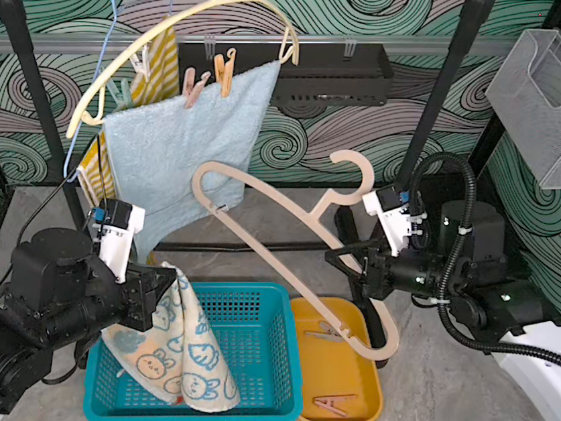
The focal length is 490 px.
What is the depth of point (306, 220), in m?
0.73
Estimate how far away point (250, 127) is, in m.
0.79
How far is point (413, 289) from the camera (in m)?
0.63
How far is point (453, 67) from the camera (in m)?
0.65
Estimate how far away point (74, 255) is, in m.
0.45
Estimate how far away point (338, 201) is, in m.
0.70
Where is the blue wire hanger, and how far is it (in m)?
(92, 84), 0.553 m
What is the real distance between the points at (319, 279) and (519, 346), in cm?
56.9
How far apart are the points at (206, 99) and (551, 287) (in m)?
0.80
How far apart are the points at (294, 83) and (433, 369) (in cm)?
59.6
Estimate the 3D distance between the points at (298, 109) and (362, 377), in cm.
59.7
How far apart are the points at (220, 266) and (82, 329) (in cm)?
59.9
